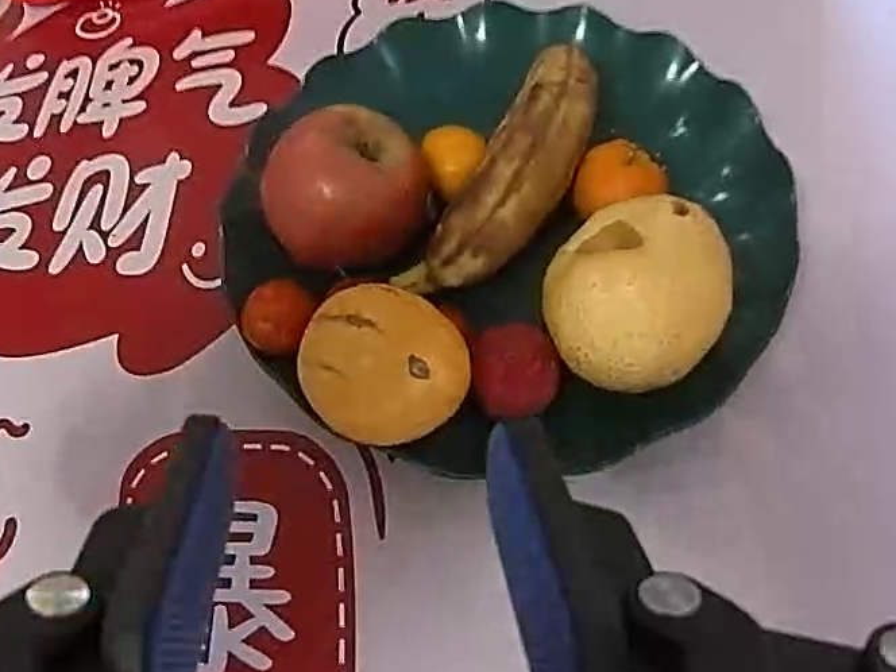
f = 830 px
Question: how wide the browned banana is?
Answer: About 0.035 m, judging by the image.

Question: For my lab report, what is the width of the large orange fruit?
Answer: Approximately 0.055 m.

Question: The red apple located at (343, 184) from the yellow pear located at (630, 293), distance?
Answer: Roughly 0.115 m in a straight line.

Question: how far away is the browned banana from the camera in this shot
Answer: Looks like 0.308 m.

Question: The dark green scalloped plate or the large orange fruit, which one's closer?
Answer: Looks like the large orange fruit.

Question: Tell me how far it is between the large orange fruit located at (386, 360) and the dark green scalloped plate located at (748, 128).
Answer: ~0.198 m

